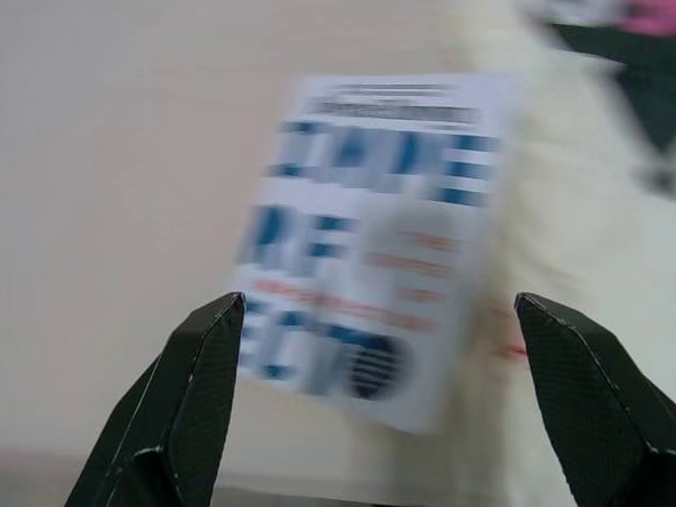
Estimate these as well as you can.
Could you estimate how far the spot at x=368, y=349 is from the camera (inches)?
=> Around 9.2 in.
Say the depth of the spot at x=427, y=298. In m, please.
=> It's 0.234 m away.
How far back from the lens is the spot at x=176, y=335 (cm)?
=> Its depth is about 8.5 cm.
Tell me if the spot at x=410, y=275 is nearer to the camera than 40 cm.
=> yep
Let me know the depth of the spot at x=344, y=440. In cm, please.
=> It's roughly 23.2 cm from the lens.
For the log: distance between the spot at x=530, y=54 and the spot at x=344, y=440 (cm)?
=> Straight line: 23.8 cm.
